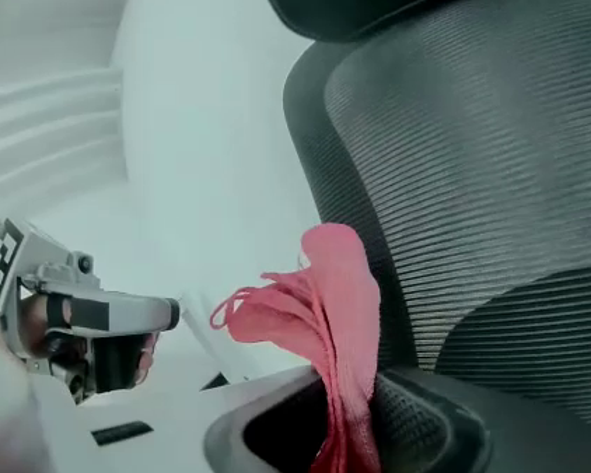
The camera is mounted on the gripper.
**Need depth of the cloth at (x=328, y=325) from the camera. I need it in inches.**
About 3.6 inches.

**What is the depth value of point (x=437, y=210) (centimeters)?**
About 11.9 centimeters.

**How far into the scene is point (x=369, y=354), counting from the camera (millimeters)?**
About 80 millimeters.

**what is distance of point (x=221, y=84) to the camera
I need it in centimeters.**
About 41.3 centimeters.

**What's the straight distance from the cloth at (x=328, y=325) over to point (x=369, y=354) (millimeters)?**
About 23 millimeters.

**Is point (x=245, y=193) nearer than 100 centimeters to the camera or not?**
Yes.

